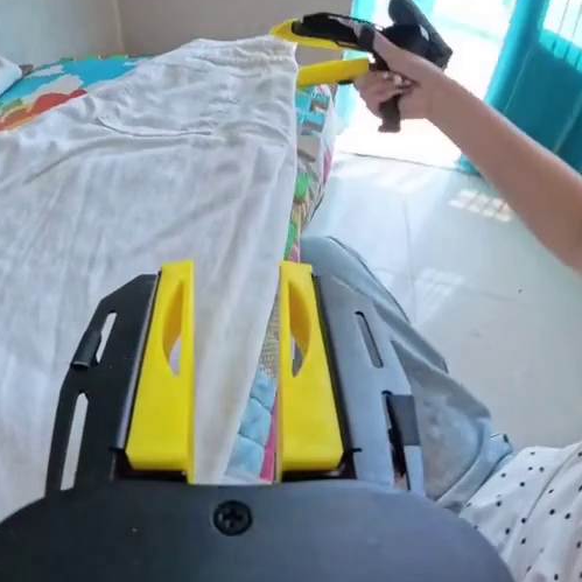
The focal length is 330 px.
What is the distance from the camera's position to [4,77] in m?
0.535

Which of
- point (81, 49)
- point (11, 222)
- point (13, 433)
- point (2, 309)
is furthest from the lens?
point (81, 49)

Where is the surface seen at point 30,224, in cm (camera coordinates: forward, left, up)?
(27.7, 27.9, 6.7)

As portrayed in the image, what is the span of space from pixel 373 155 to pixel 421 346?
215.1 centimetres

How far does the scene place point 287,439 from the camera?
6.8 centimetres

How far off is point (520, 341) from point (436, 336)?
0.528 metres

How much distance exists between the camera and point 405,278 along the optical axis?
1.701 metres

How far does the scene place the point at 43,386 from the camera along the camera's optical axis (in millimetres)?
199

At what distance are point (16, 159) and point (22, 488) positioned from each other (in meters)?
0.414

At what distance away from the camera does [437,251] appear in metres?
1.834

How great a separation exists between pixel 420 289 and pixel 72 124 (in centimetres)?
165.2

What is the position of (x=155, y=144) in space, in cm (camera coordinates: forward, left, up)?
(36.5, 16.9, 18.6)

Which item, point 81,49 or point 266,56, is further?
point 81,49

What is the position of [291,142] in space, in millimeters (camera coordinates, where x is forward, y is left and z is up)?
(421, -4, 201)

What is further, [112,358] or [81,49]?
[81,49]

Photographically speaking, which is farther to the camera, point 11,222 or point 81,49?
point 81,49

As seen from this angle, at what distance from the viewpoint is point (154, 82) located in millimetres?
455

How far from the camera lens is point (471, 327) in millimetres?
1559

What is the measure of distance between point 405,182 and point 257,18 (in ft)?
4.722

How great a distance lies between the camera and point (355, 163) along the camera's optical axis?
2.228m

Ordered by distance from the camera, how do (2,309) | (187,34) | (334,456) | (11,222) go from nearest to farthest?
(334,456) < (2,309) < (11,222) < (187,34)

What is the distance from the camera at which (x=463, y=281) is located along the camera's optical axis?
172.2 cm

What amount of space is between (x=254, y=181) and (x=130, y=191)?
5.56 inches
